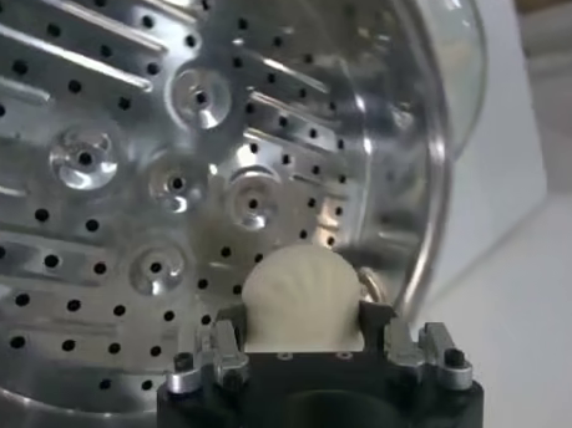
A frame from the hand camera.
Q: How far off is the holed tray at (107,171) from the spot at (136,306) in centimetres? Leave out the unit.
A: 8.1
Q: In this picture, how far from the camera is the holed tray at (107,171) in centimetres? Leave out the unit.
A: 22.4
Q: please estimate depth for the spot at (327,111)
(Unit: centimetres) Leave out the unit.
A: 28.7
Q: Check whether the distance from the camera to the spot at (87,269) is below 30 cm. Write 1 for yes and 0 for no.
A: 1
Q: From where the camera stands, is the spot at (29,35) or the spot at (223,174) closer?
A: spot at (29,35)
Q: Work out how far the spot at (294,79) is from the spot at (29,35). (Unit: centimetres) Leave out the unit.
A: 14.8
